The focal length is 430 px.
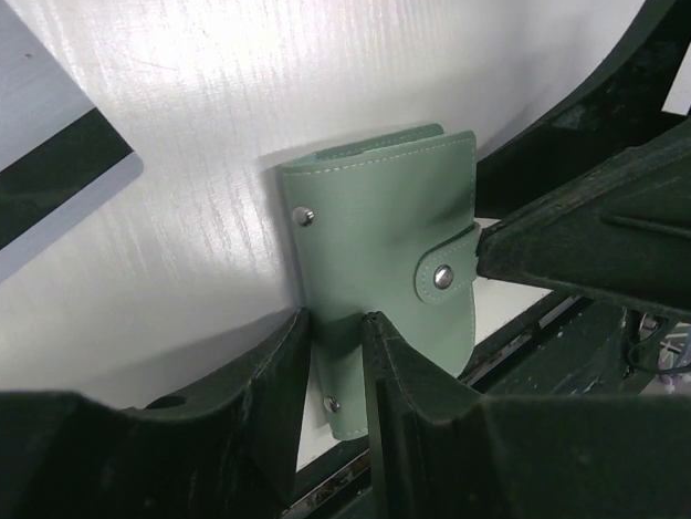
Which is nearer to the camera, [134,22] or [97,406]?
[97,406]

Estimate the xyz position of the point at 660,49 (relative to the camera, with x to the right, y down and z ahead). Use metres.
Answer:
(0.113, -0.075, 0.154)

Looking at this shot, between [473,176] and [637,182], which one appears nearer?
[637,182]

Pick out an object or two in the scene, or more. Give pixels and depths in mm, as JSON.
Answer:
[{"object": "card holder", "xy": [378, 239], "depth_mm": 142}]

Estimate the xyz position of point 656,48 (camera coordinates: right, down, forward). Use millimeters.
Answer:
(111, -76, 154)

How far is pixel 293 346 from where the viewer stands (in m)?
0.12

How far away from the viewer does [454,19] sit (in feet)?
0.55

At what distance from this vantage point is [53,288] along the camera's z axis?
10.7 centimetres

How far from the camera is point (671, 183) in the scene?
0.11 meters

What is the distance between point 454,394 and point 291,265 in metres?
0.08

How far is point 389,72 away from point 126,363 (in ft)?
0.42

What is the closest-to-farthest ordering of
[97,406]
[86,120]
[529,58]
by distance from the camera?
1. [97,406]
2. [86,120]
3. [529,58]

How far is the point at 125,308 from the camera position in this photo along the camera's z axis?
0.12m

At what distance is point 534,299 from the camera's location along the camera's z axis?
0.798 feet

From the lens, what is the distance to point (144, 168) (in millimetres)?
114

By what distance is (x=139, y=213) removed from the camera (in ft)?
0.38

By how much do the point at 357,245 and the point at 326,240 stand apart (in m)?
0.01

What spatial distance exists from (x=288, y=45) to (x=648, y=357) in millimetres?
379
